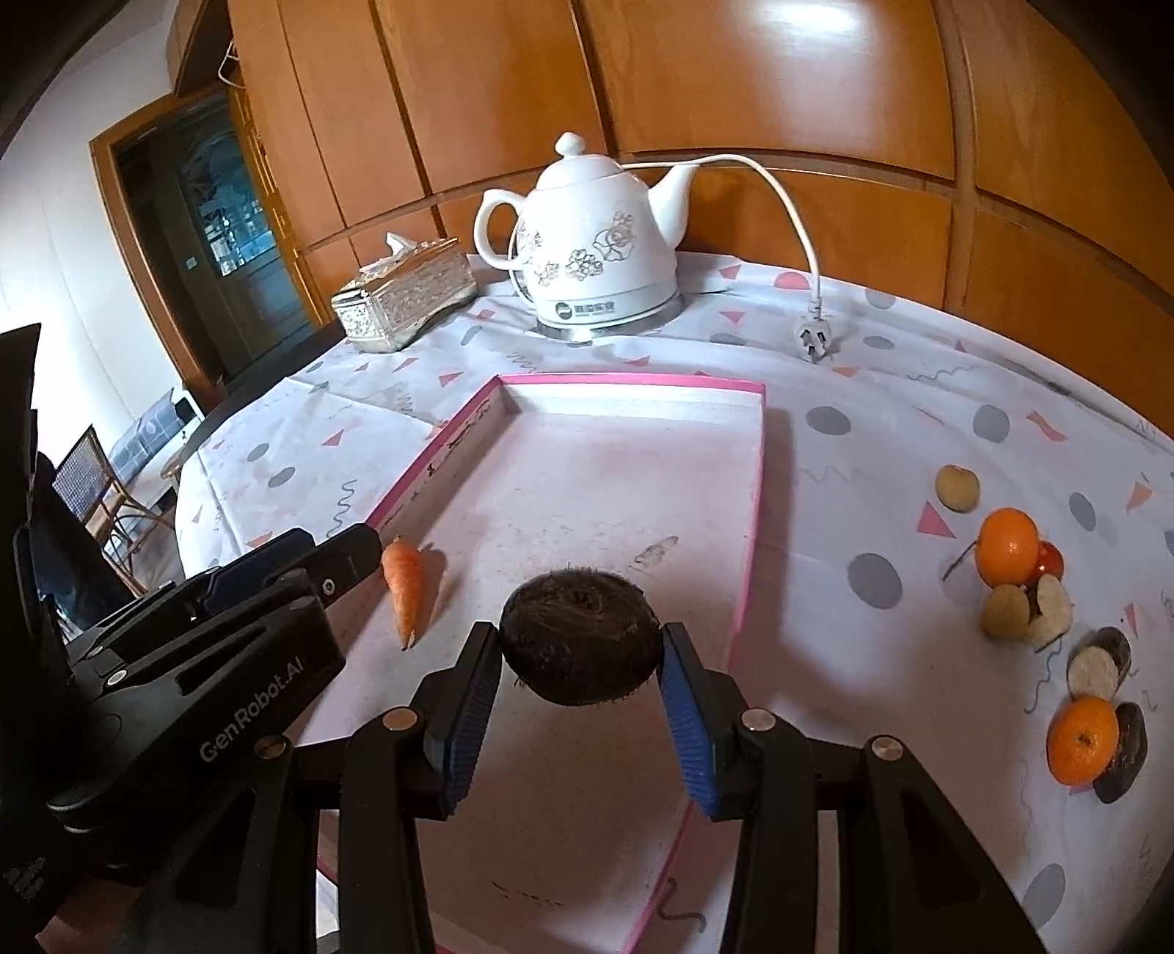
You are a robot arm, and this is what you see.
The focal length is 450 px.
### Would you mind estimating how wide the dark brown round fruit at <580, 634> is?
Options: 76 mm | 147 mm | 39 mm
39 mm

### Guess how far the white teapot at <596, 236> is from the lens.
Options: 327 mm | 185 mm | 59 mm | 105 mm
327 mm

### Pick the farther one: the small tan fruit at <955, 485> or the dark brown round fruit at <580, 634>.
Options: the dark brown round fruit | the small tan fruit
the small tan fruit

